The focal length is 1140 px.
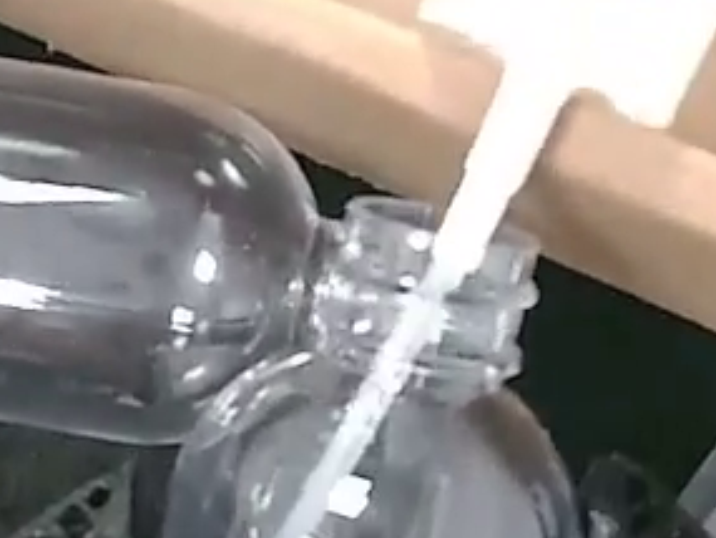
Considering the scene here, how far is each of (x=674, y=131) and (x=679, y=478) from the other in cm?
4.5

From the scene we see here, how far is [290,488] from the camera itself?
106 mm

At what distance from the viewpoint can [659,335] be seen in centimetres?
15.4

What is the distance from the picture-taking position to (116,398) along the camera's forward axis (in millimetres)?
123

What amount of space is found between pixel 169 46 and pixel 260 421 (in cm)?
4.3

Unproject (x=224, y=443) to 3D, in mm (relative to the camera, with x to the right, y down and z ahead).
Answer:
(-13, 17, 108)

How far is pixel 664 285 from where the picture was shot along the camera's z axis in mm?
138

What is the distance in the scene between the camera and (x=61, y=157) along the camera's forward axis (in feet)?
0.393

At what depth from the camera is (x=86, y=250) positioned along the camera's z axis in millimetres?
118

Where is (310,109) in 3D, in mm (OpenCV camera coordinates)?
(-5, -17, 126)

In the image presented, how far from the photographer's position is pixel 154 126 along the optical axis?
0.123 metres

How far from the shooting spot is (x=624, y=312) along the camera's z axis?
154mm

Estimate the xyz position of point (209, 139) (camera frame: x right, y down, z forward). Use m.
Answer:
(-0.016, -0.014, 0.123)

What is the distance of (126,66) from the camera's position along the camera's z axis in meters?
0.144
